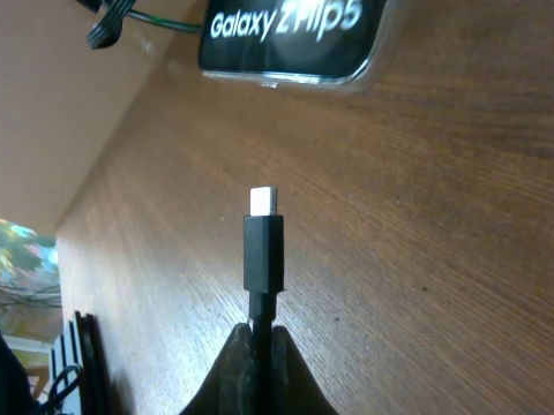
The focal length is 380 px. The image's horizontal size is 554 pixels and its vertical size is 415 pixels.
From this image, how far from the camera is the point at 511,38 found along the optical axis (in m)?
0.207

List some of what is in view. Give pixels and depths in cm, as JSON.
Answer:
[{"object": "charger", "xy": [262, 248], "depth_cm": 9.0}]

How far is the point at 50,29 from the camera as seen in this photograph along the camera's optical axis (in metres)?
0.580

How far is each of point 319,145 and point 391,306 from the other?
0.434 feet

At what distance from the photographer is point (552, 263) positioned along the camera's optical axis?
0.152 m

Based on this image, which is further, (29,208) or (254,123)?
(29,208)

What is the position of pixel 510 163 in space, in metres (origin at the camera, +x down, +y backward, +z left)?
(-0.021, -0.179, -0.111)

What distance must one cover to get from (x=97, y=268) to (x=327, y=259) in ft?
1.171

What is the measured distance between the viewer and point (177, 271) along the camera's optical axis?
0.338 meters

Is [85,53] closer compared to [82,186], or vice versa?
[85,53]

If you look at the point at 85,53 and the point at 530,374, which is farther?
the point at 85,53

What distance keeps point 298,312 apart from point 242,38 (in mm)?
165

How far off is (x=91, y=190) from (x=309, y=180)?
494mm

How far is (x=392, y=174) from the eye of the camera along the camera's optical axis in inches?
8.74

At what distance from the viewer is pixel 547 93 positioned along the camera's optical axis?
0.181m

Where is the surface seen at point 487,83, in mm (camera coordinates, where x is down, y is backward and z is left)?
(-67, -205, -114)

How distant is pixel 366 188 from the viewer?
231 mm

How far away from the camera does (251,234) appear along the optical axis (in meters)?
0.092
